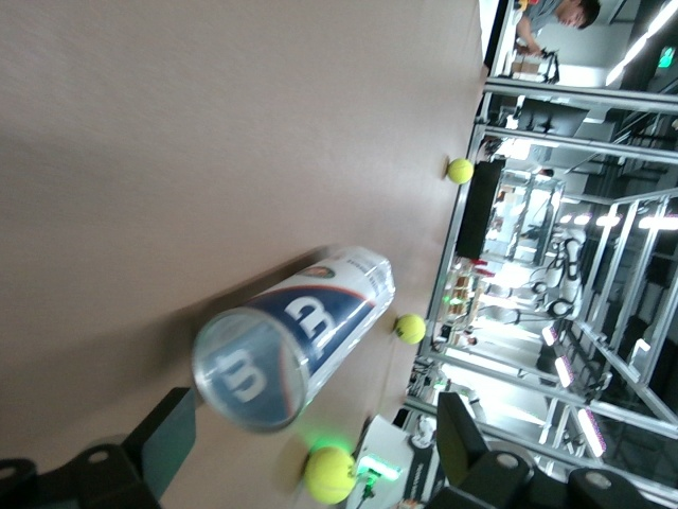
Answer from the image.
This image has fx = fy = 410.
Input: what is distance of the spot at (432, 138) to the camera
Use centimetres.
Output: 81.0
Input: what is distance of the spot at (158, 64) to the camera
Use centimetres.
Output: 17.1
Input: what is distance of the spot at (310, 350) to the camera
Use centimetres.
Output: 23.9
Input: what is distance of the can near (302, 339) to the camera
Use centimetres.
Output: 23.7
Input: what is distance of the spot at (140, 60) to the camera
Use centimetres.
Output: 16.3
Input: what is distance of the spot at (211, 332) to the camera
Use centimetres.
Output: 23.6
